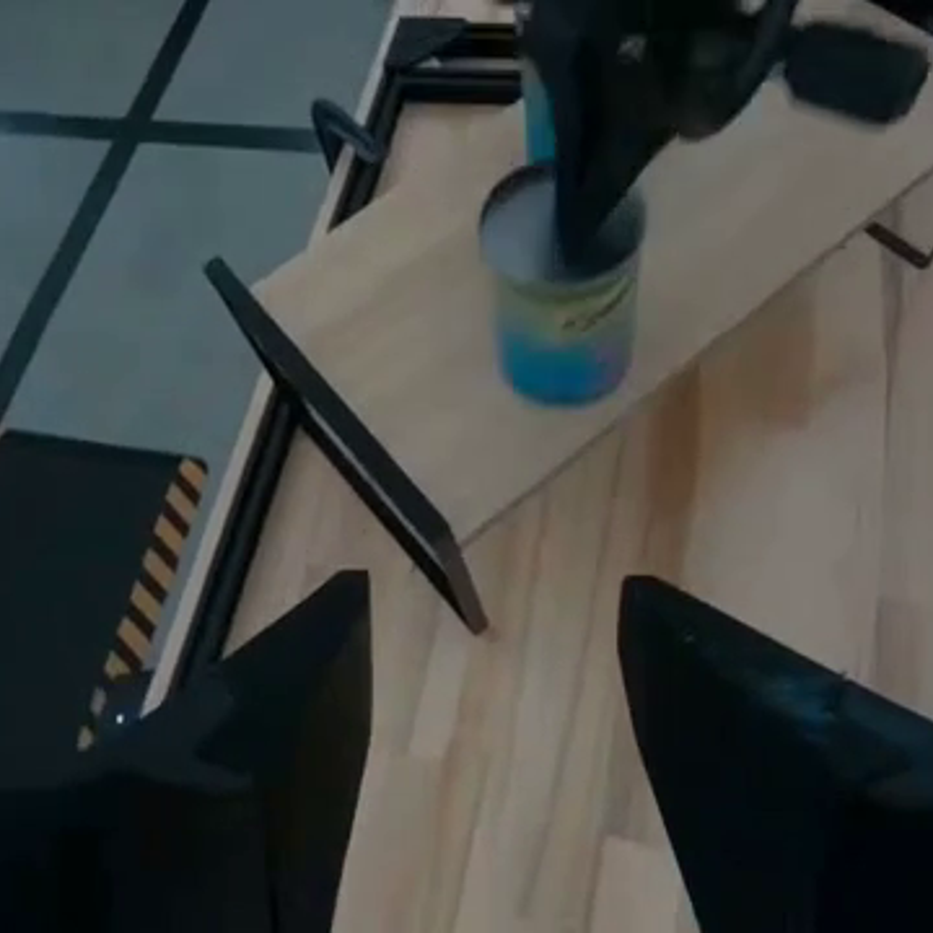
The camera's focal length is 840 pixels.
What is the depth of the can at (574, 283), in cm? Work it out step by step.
Actual size ≈ 5.8 cm
Edge pixels: (496, 283), (636, 283)
Apparent size = 636 - 496 = 140 px
Depth = focal length * actual size / apparent size = 840 * 5.8 / 140 = 34.8 cm
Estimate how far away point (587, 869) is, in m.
0.45
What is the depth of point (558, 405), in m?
0.41
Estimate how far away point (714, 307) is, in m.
0.42
